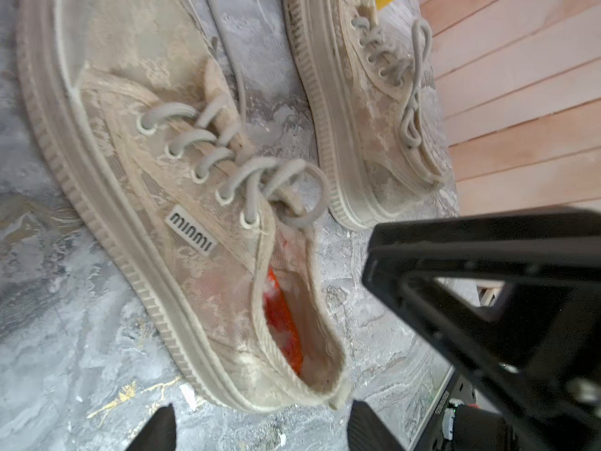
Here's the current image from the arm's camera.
<question>If this shot were displayed unmirrored, unlike a selfie preview, is the shoe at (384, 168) on the left or right of the shoelace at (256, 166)?</question>
<answer>right</answer>
<question>To slide the shoelace away from the shoe, which way do I push it, right or left, from the camera's view?</question>
<answer>left</answer>
<question>If the shoe were picked up and set down right beside the shoelace, would it have moved mostly away from the camera or toward the camera?</question>
<answer>toward the camera</answer>
